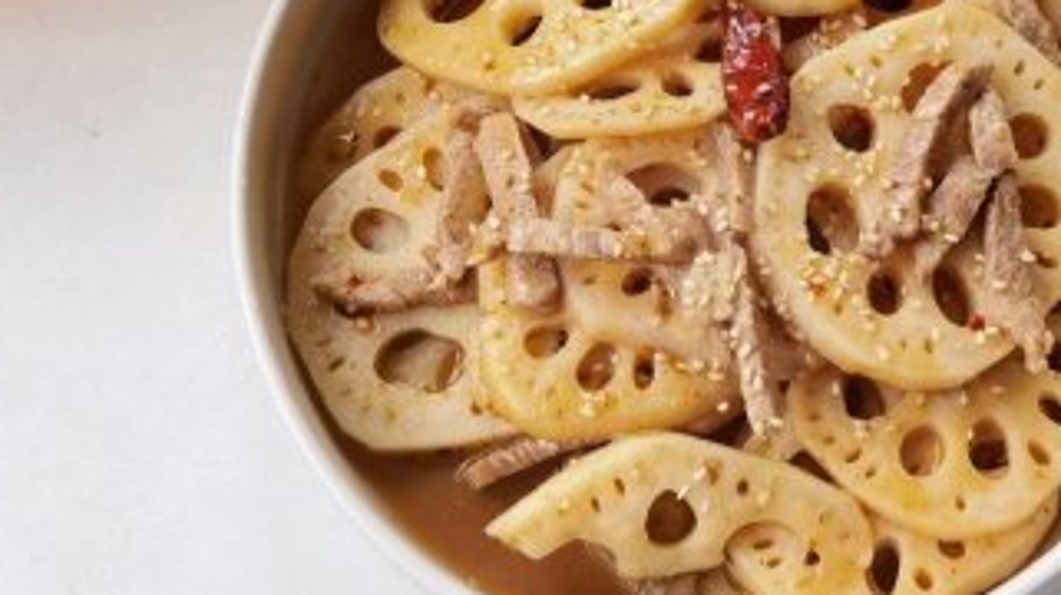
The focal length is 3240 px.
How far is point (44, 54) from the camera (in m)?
0.666
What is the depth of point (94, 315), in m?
0.651
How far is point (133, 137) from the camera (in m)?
0.660
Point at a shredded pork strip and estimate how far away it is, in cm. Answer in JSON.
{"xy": [735, 285], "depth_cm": 59.1}
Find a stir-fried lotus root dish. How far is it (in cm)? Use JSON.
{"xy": [735, 236], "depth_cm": 59.6}
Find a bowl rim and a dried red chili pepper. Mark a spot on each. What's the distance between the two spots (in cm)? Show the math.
Bowl rim: at (1026, 576), depth ≈ 57.6 cm
Dried red chili pepper: at (751, 74), depth ≈ 60.3 cm
Difference across the image ≈ 10.1 cm
Depth difference = 60.3 - 57.6 = 2.7 cm
Straight-line distance = sqrt(difference across the image^2 + depth difference^2) = sqrt(10.1^2 + 2.7^2) = 10.5 cm
